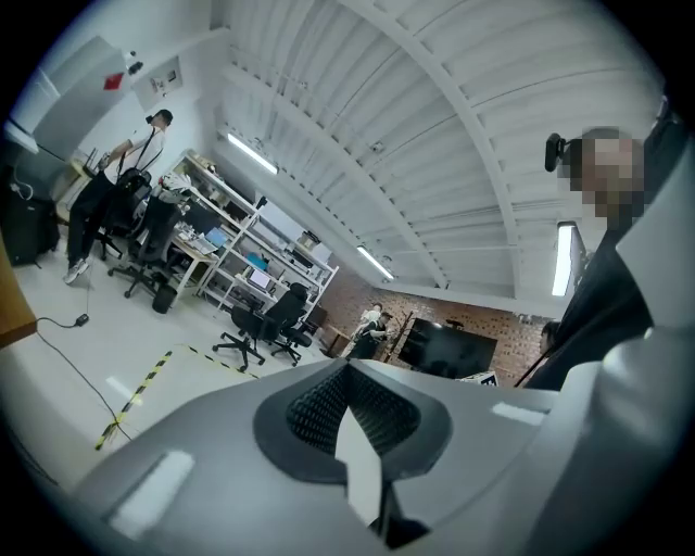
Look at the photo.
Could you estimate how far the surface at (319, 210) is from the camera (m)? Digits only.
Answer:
3.46
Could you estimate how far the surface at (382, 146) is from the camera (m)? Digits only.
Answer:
1.59
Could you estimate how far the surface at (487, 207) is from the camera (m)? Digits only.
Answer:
1.48
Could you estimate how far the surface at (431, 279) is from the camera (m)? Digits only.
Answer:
3.61
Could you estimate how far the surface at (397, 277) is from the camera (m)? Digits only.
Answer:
4.59
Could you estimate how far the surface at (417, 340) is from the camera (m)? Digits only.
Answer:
2.24
